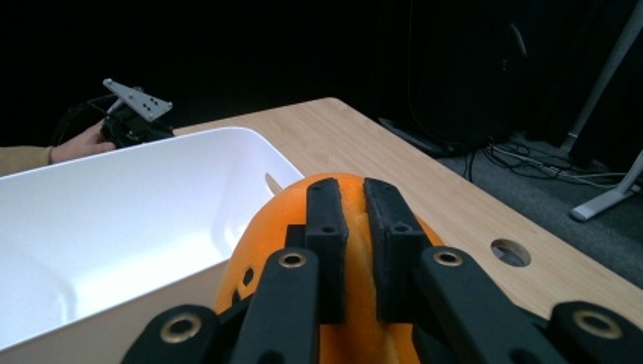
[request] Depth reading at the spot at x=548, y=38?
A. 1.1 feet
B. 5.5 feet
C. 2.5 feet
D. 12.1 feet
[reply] B
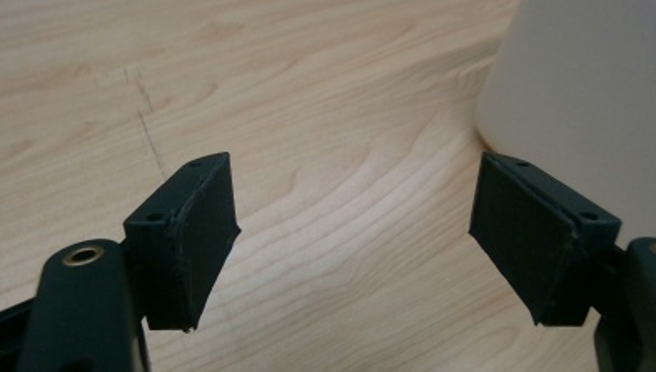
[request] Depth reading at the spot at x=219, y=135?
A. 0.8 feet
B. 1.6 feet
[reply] A
